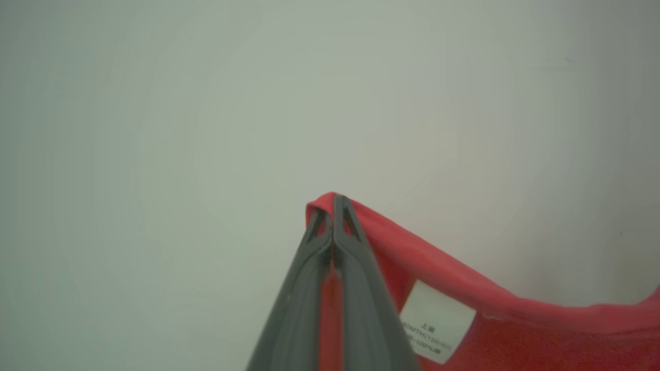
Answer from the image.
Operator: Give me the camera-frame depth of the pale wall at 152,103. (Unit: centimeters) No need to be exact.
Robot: approximately 22 cm
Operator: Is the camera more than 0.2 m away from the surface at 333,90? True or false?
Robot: true
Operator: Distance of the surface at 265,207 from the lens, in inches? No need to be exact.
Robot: approximately 10 in
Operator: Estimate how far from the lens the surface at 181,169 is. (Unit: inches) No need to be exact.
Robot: approximately 9 in
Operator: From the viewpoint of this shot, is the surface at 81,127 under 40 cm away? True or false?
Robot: true
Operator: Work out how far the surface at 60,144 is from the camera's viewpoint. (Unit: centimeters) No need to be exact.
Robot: approximately 20 cm
